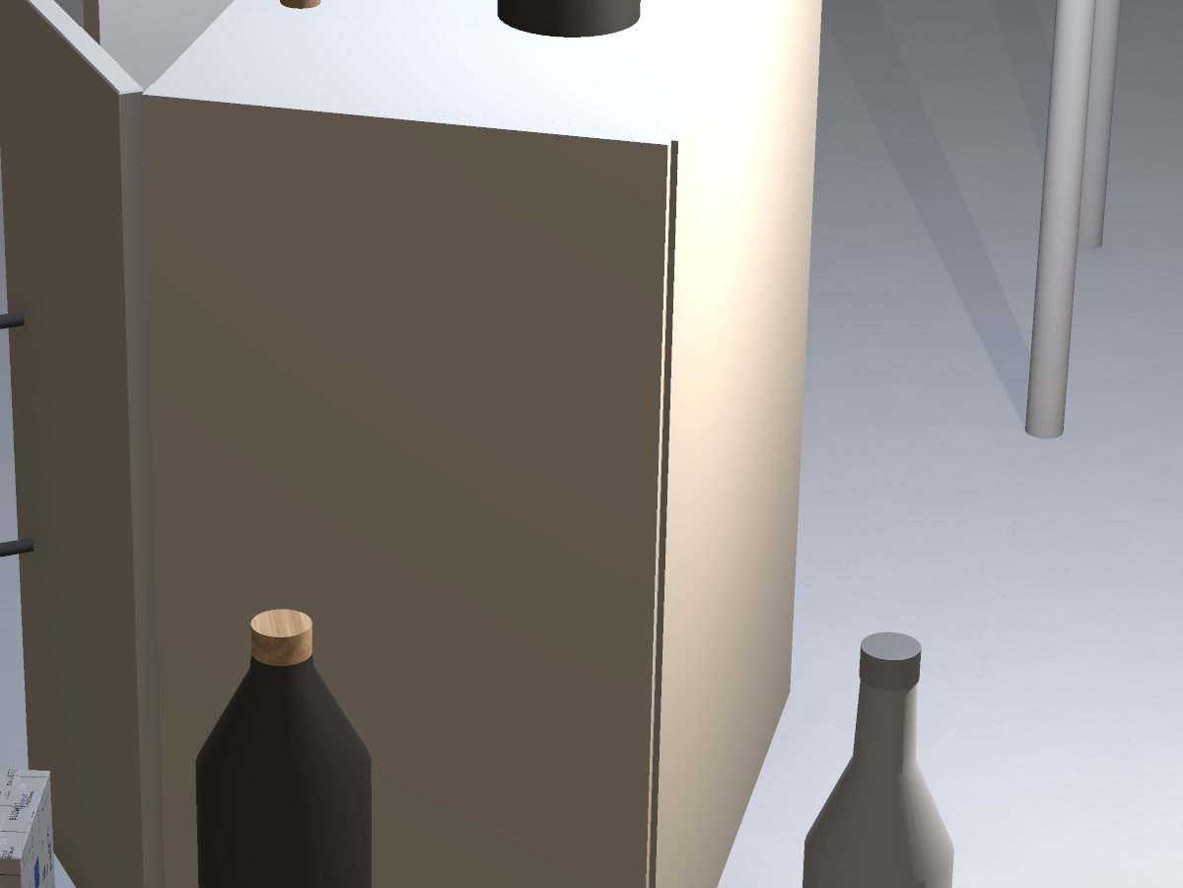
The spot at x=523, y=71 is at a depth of 203 centimeters.
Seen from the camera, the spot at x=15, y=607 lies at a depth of 264 centimeters.
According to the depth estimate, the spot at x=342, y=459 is 204 centimeters from the camera.
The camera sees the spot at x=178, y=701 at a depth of 212 centimeters.
